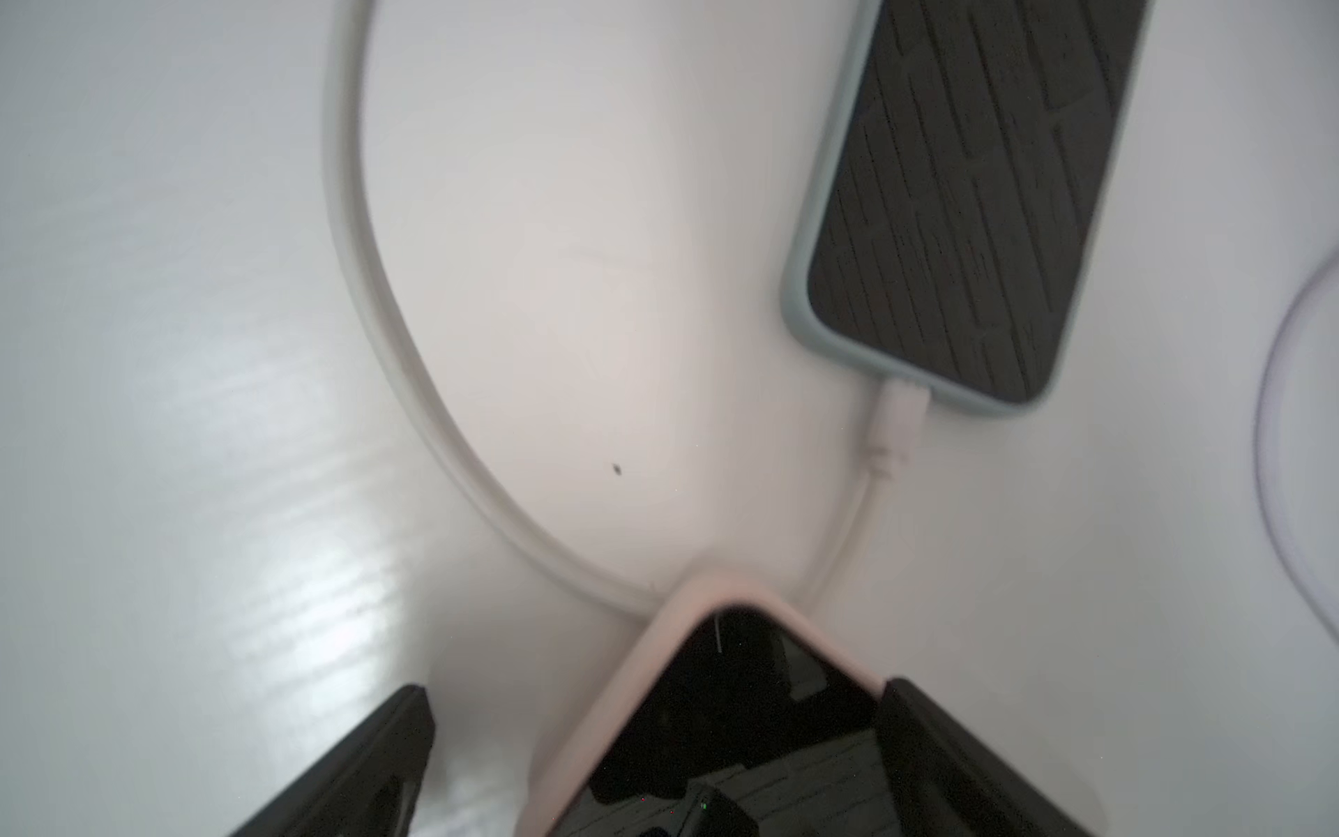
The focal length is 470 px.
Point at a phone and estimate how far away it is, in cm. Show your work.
Position in the image: (964, 152)
Endpoints: (822, 144), (1094, 214)
Size in the image = √((1094 − 822)² + (214 − 144)²) = 281 px
True size ≈ 6.7 cm
Depth = focal length × true size ÷ size in the image = 470 × 6.7 ÷ 281 = 11.2 cm
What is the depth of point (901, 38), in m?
0.104
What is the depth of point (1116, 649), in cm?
13.0
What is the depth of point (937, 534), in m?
0.120
